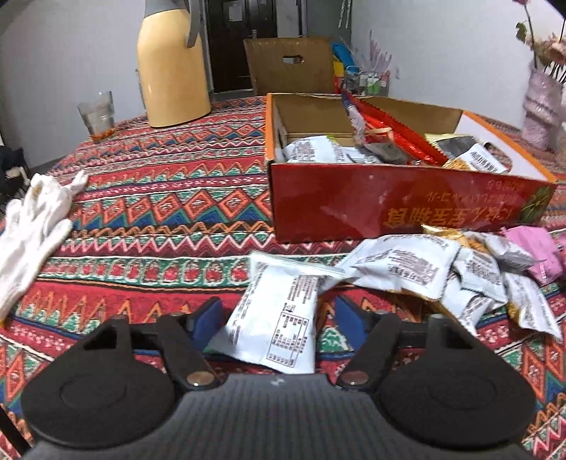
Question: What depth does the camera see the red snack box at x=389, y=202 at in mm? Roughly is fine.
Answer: 180 millimeters.

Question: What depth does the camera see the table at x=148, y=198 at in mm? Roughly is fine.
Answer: 270 millimeters.

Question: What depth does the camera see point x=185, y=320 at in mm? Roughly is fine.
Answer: 108 millimeters.

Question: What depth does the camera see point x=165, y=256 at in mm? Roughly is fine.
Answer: 203 millimeters.

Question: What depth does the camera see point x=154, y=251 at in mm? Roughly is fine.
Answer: 207 millimeters.

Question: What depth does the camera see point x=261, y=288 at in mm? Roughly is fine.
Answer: 146 millimeters.

